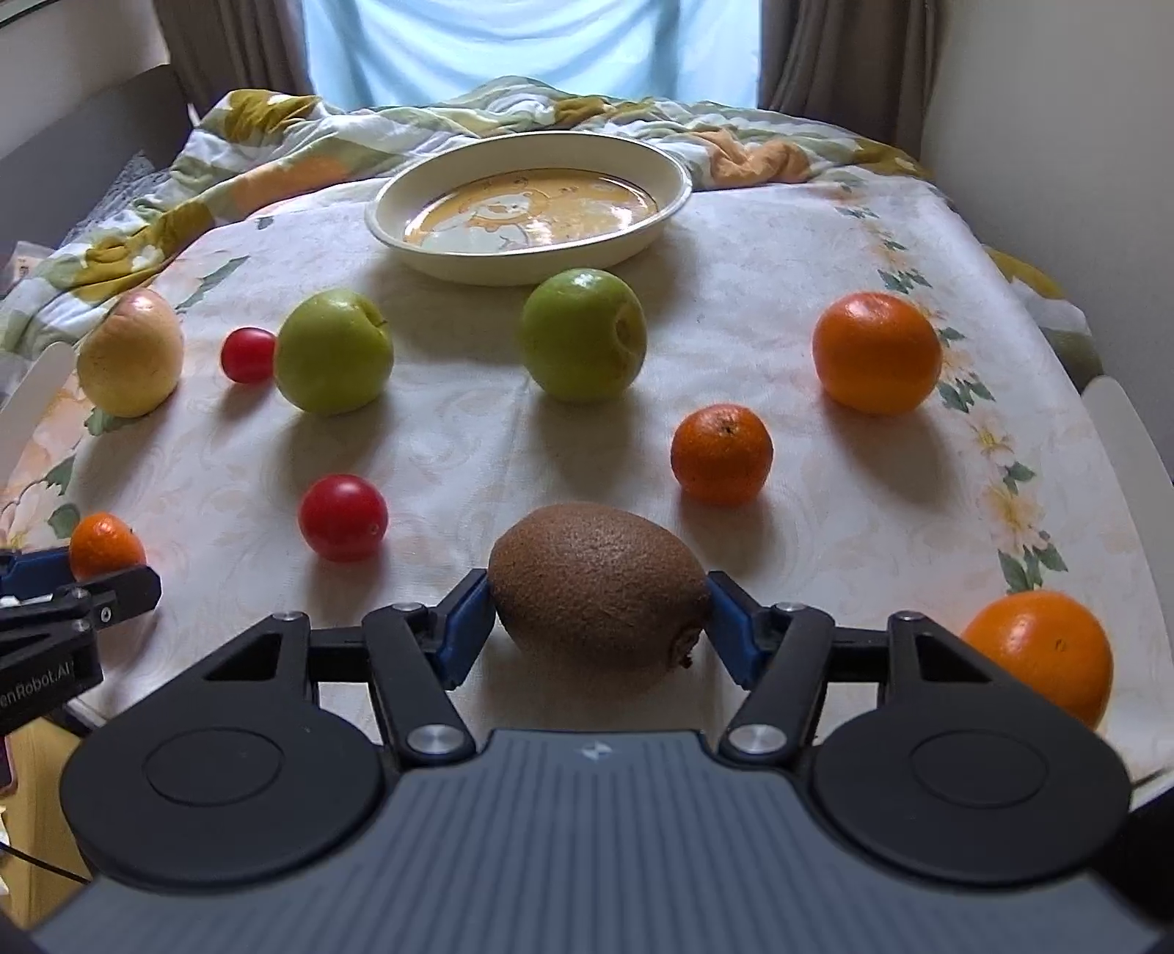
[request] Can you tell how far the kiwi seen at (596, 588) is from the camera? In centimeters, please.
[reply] 11.5 centimeters.
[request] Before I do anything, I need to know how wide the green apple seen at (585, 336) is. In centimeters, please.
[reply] 4.8 centimeters.
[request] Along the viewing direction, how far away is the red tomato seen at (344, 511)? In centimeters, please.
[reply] 16.5 centimeters.
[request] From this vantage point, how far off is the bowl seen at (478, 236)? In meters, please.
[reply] 0.307 meters.
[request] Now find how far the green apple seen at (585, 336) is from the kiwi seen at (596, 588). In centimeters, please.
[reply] 10.4 centimeters.
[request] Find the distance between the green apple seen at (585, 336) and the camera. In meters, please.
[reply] 0.192 meters.
